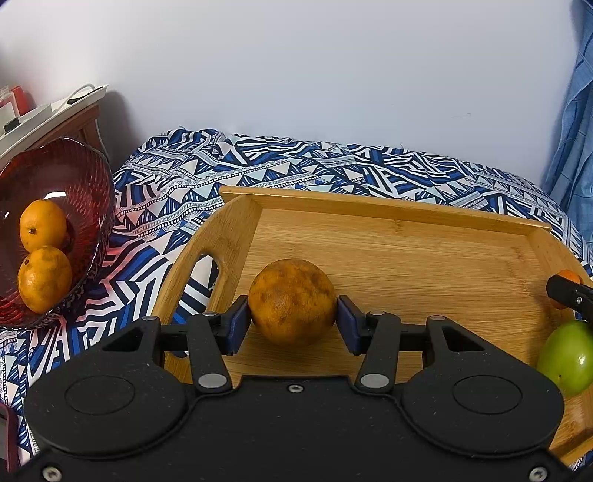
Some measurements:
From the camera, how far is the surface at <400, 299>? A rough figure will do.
0.19 meters

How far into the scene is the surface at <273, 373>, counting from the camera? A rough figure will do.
0.15 meters

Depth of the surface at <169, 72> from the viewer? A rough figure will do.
0.41 meters

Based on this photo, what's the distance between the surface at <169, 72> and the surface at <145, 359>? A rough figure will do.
0.51 meters

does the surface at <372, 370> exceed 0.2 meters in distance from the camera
no

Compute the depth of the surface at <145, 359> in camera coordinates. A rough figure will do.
0.06 meters

